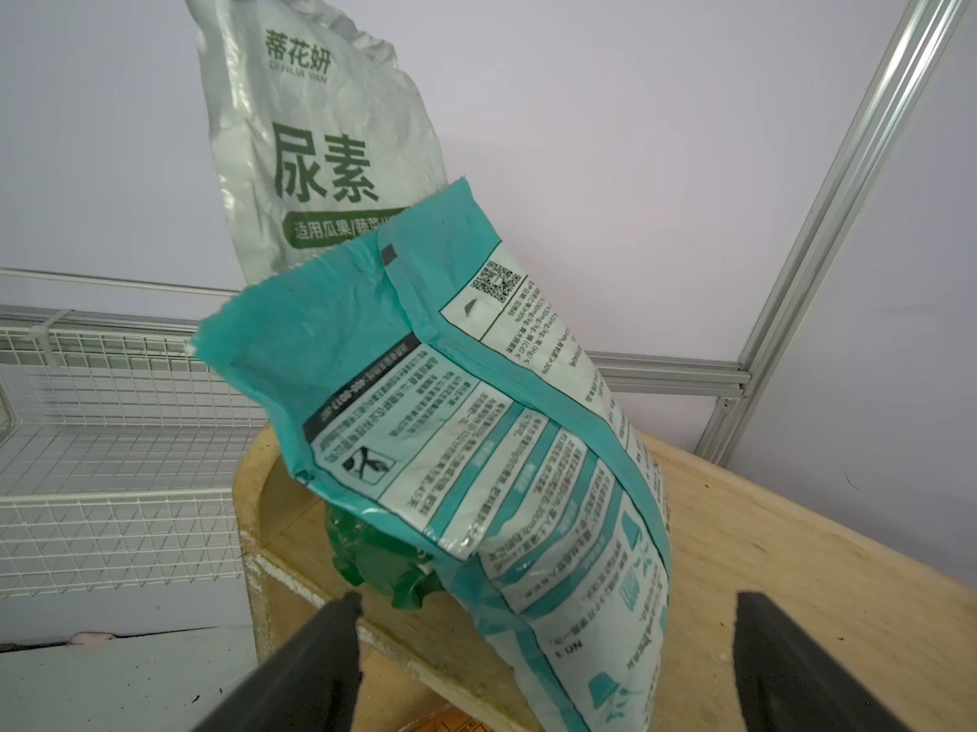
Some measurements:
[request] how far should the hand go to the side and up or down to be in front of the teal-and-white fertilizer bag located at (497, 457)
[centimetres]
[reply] left: 1.5 cm; up: 0.2 cm
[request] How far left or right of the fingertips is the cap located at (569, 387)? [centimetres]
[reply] not in frame
